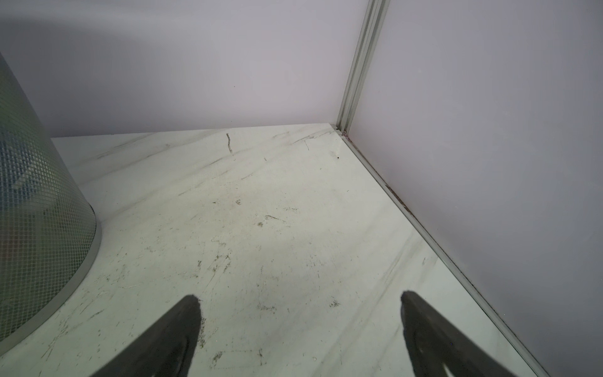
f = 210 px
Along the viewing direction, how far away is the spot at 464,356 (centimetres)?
6.0 cm
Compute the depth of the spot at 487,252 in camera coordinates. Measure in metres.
0.334 m
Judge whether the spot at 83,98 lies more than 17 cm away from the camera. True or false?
true
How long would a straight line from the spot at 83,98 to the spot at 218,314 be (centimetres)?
45.0 cm
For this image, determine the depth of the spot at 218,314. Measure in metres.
0.237 m
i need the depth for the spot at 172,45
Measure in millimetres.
390 mm
